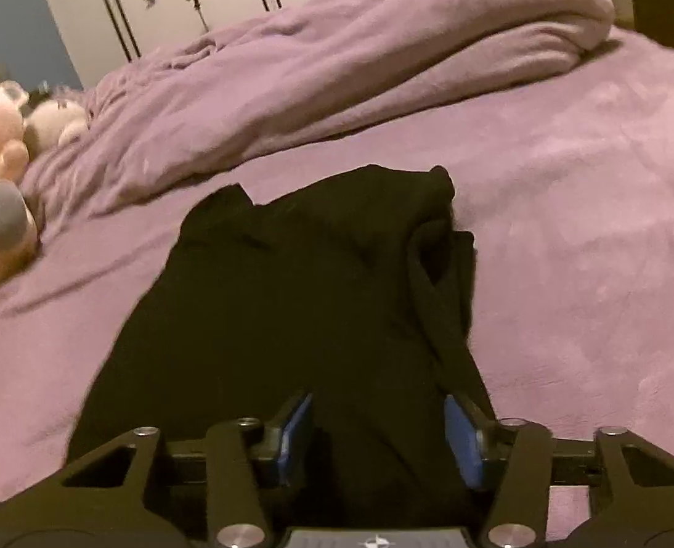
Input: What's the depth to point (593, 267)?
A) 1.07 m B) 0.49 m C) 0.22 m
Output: C
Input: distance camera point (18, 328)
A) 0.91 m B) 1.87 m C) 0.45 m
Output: C
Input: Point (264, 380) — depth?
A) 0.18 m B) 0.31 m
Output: A
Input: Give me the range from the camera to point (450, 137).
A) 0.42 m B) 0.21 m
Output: A
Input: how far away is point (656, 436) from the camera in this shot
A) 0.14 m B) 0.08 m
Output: A
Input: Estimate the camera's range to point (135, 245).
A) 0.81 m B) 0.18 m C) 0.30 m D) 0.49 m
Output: D
